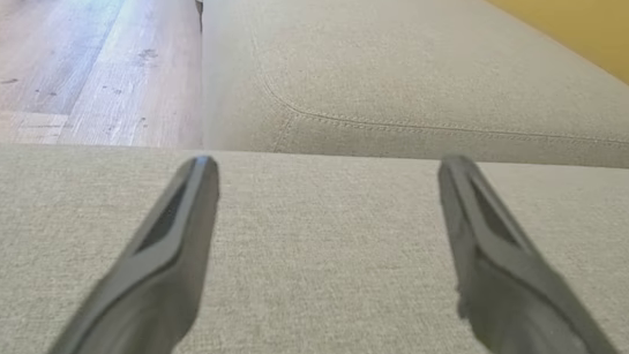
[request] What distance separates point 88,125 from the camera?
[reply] Approximately 43.5 inches
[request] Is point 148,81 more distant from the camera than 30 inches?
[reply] Yep
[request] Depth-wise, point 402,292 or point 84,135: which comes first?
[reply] Point 402,292
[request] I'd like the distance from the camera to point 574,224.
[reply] Approximately 13.1 inches
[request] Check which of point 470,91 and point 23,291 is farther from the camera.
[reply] Point 470,91
